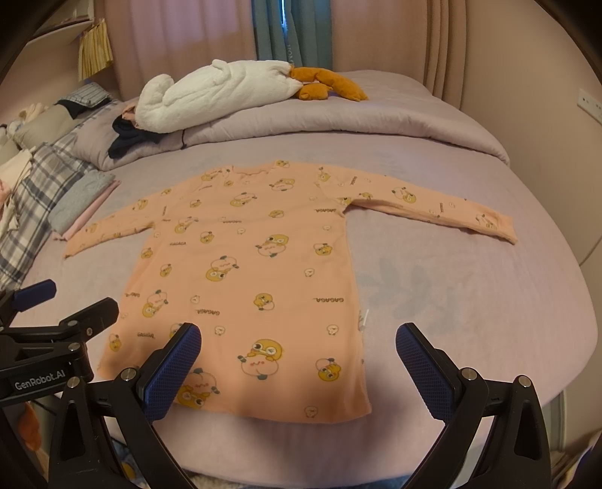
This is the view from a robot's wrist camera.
Out of the point at (160, 276) and the point at (393, 424), the one further from the camera is the point at (160, 276).
From the viewpoint of this photo, the point at (157, 195) is 42.3 centimetres away.
Along the camera's viewing axis, the point at (203, 198) is 37.9 centimetres out.
Along the camera's viewing axis, the point at (366, 349) is 21.1 centimetres out.
The point at (270, 327) has a depth from the camera of 22.8 centimetres.
